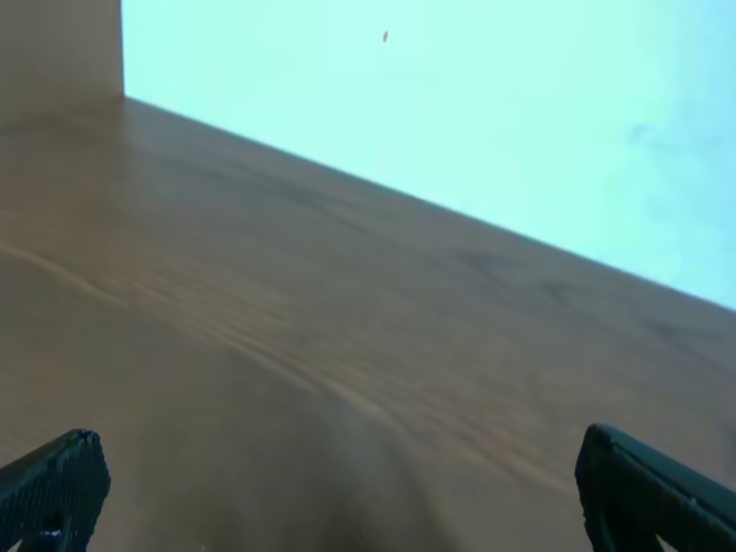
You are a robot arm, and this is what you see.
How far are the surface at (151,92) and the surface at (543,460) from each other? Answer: They're about 65.8 cm apart.
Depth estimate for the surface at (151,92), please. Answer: 67.5 cm from the camera.
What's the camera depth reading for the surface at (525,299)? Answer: 50.4 cm, roughly.
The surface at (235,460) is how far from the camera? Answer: It's 28.5 cm away.
